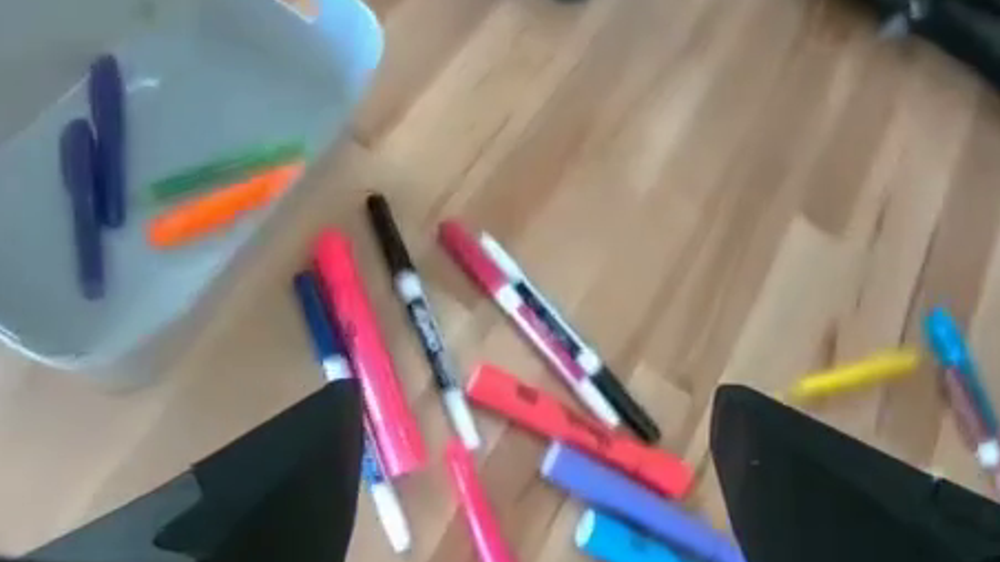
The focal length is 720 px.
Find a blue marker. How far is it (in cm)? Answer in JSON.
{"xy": [941, 330], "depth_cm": 42.6}
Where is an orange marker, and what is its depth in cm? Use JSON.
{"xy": [200, 215], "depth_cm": 33.4}
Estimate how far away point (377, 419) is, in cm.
32.2
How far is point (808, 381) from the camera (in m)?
0.40
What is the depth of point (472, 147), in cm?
39.6
